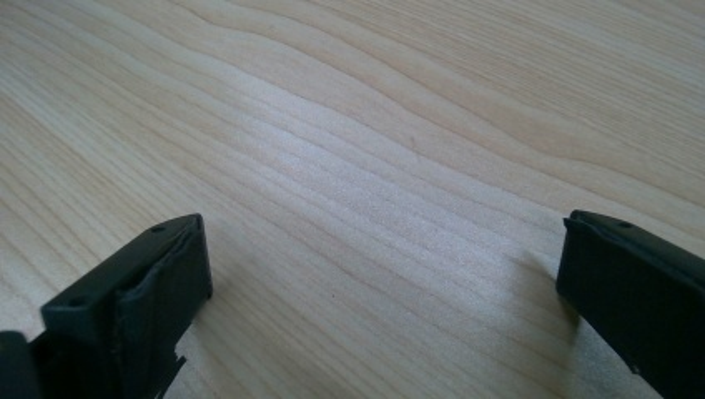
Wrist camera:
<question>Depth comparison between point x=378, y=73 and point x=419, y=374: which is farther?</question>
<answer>point x=378, y=73</answer>
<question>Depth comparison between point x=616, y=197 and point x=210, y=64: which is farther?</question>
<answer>point x=210, y=64</answer>
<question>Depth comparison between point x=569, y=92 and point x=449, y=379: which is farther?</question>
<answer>point x=569, y=92</answer>
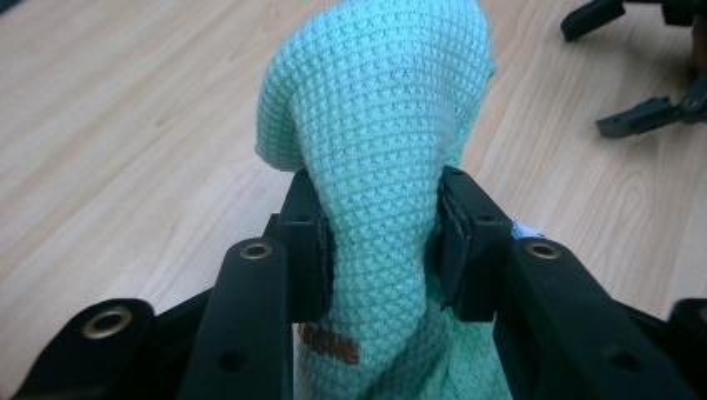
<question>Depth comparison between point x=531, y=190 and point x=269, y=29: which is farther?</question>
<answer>point x=269, y=29</answer>
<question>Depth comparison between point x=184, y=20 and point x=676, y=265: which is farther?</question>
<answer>point x=184, y=20</answer>
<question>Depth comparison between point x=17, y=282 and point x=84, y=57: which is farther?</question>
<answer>point x=84, y=57</answer>
